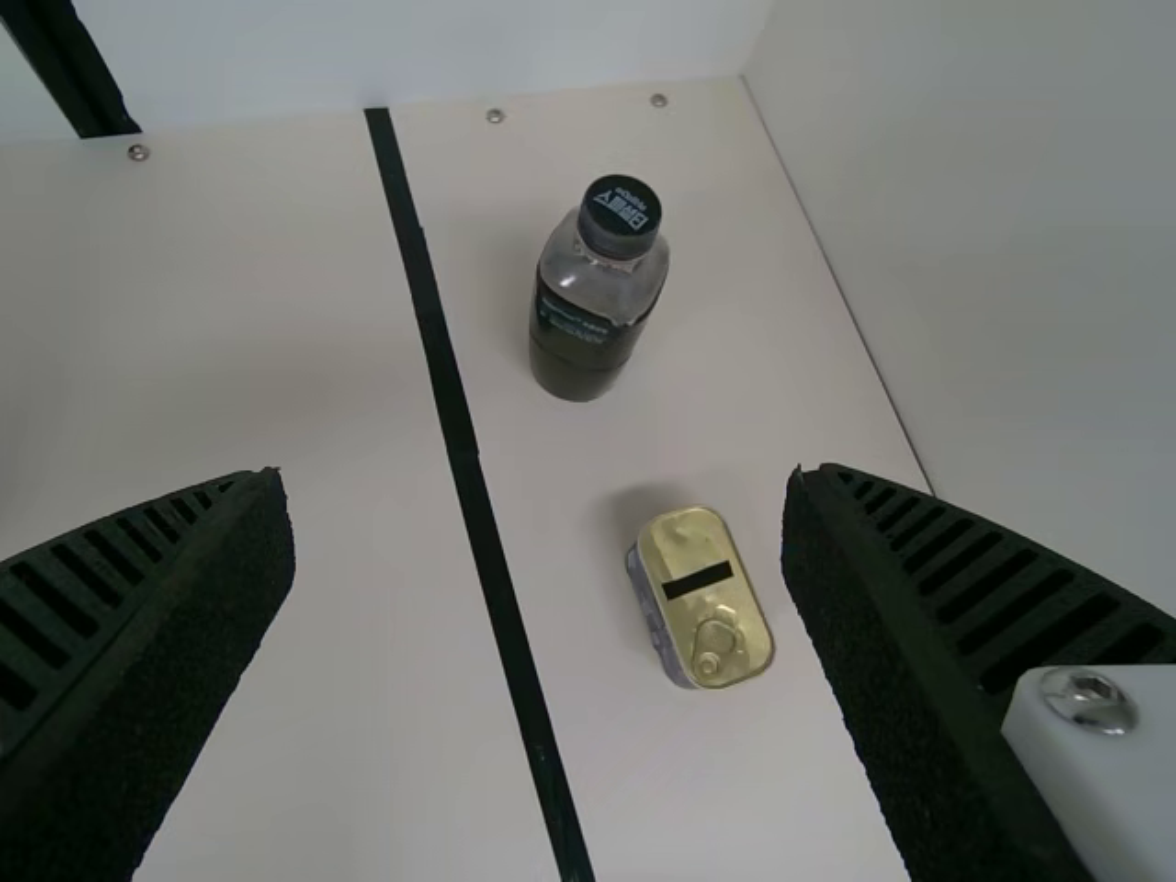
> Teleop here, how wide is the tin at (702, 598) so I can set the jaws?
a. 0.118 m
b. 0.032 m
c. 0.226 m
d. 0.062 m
d
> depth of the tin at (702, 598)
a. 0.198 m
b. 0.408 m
b
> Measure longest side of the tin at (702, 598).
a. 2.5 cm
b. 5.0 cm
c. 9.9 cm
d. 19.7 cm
c
